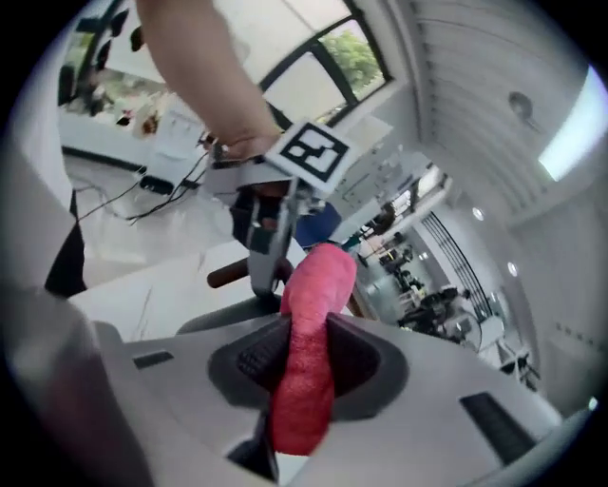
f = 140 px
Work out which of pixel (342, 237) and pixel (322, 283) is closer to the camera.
Pixel (322, 283).
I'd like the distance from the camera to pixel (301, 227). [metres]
1.585 metres.
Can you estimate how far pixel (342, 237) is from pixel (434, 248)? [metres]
5.390 metres.
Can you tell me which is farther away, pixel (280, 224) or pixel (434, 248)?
Pixel (434, 248).
